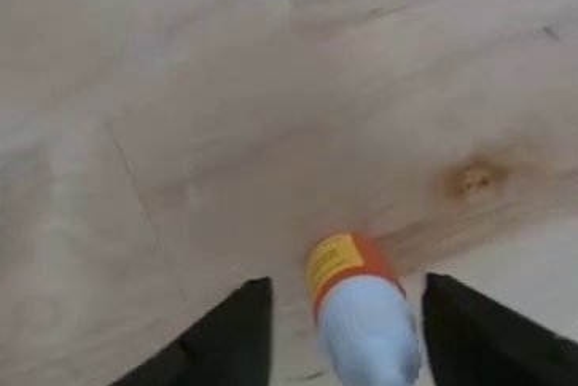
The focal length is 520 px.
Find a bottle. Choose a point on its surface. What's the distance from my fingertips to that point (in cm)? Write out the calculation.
Where the fingertips would meet: pixel (343, 288), depth ≈ 11.0 cm
Bottle: pixel (357, 291), depth ≈ 9.8 cm
Ahead = object depth - fingertip depth = 9.8 - 11.0 = -1.2 cm
Right of the fingertips ≈ 0.2 cm
Down from the fingertips ≈ -0.1 cm
Distance = √(ahead² + right² + down²) = √((-1.2)² + 0.2² + (-0.1)²) = 1.2 cm
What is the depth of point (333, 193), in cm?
12.5
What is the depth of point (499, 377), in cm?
7.3
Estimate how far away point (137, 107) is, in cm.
11.6
